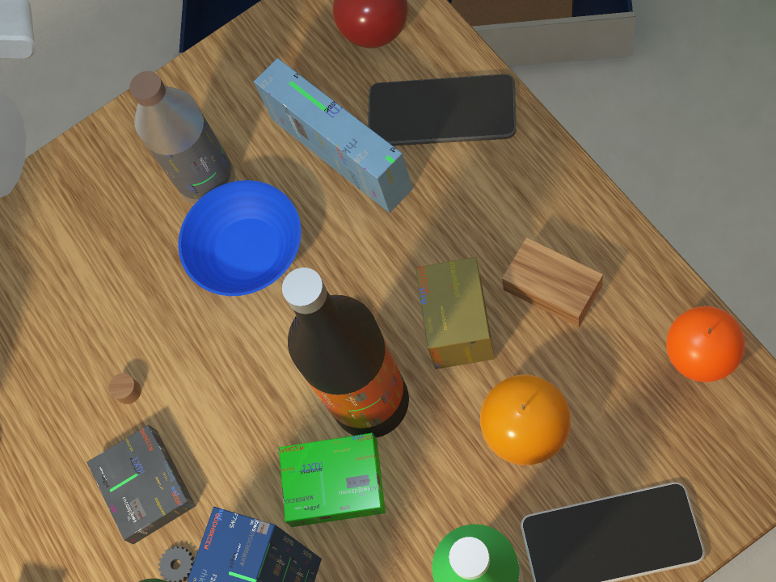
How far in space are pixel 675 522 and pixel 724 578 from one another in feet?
3.02

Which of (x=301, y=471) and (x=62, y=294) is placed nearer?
(x=301, y=471)

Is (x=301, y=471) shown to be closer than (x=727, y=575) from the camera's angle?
Yes

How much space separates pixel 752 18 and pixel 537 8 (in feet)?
1.36

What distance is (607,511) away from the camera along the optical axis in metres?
1.04

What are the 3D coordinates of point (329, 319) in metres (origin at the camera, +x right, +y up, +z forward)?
(-0.045, -0.022, 0.877)

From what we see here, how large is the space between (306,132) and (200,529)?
409 mm

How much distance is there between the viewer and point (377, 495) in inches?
41.48

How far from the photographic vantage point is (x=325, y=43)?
1.28 meters

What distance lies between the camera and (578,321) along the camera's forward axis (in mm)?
1096

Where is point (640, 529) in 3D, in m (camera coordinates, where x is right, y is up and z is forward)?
(0.225, -0.213, 1.027)

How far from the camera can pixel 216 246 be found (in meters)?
1.20

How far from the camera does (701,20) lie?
7.346 ft

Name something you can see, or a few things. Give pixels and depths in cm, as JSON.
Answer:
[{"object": "block", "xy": [552, 282], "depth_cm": 110.1}]

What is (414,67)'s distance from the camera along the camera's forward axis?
4.092 ft

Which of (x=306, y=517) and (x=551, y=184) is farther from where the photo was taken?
(x=551, y=184)

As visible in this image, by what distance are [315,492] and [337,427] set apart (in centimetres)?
7.6

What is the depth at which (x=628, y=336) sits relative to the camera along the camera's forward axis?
3.615ft
